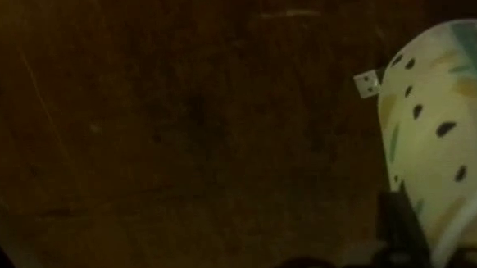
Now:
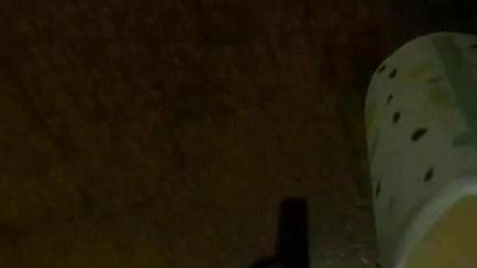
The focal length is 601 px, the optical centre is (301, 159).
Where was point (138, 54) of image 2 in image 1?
[287, 199]
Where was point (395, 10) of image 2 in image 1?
hidden
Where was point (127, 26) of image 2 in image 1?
[283, 184]
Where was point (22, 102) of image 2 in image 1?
[212, 217]
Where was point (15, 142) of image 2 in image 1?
[202, 239]
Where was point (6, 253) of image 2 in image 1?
out of view
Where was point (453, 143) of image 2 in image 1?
moved
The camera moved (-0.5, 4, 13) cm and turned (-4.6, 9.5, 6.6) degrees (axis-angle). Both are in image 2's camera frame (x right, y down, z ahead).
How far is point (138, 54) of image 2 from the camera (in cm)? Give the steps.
Match in image 1: (287, 199)
Lens distortion: small
Corrected for the turn = (287, 199) rotated by (4.6, -9.5, -6.6) degrees = (188, 158)
Shift in y = 158 - 54 = 104 px
Pixels from centre = 158 - 159 = -1 px
Depth = (focal length * move down - pixels from centre * move ahead) / shift = (601 * 4 - (-1) * 13) / 104 = (2404 - (-13)) / 104 = 2417 / 104 = 23.2 cm
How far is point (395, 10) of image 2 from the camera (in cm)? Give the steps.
Match in image 1: hidden, so can't triangulate
Depth by eye: about 22.2 cm
